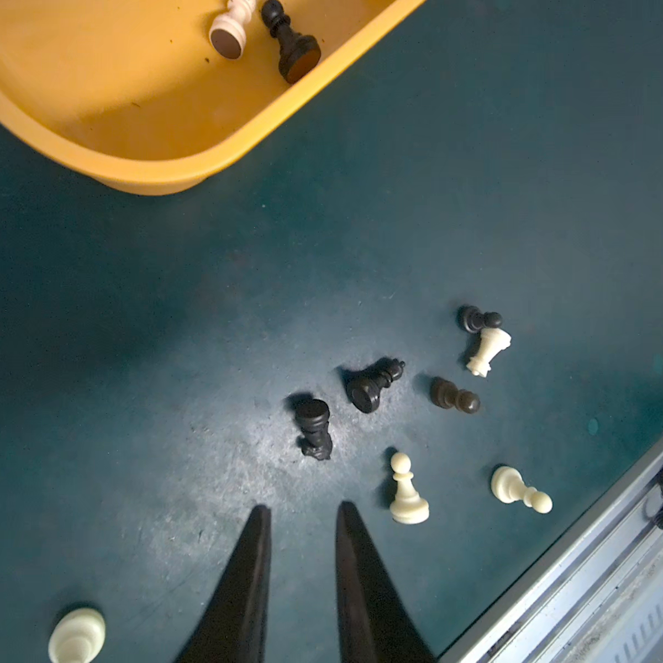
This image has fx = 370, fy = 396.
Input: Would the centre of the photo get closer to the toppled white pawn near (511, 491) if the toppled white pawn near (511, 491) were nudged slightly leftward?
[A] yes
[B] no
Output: A
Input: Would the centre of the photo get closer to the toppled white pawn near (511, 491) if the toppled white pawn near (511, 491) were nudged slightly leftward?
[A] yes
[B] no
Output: A
